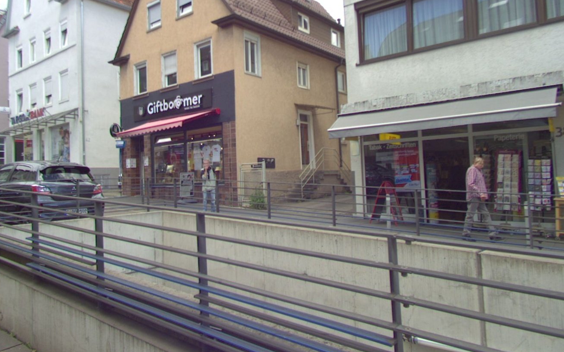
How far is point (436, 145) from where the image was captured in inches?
701

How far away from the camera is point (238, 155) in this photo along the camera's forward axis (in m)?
15.3

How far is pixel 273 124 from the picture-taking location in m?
17.2

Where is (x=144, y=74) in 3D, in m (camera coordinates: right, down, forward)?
(-6.82, -4.90, 20.43)

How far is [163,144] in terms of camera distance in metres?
17.8

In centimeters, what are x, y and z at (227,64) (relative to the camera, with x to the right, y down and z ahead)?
(-198, -398, 1543)

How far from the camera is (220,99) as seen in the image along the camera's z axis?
1571 centimetres

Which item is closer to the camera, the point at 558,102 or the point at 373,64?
the point at 558,102

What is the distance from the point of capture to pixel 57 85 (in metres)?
23.0

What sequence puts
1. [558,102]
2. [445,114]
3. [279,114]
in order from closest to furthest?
[558,102] → [445,114] → [279,114]

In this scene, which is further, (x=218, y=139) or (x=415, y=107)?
(x=218, y=139)

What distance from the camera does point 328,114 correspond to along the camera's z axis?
2078 centimetres

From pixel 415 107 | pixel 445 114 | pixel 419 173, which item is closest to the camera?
pixel 445 114

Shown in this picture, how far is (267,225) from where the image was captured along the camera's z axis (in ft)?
36.8

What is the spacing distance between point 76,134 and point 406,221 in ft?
57.8

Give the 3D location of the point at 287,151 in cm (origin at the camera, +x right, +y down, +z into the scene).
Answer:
(21, -98, 1786)

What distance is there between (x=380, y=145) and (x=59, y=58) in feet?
63.9

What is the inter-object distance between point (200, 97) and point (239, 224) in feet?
21.6

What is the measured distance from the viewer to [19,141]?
32.1 metres

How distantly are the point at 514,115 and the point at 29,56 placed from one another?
26.9 metres

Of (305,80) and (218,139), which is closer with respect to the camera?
(218,139)

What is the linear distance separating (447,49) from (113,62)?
47.8 feet

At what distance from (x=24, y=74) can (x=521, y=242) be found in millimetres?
27887
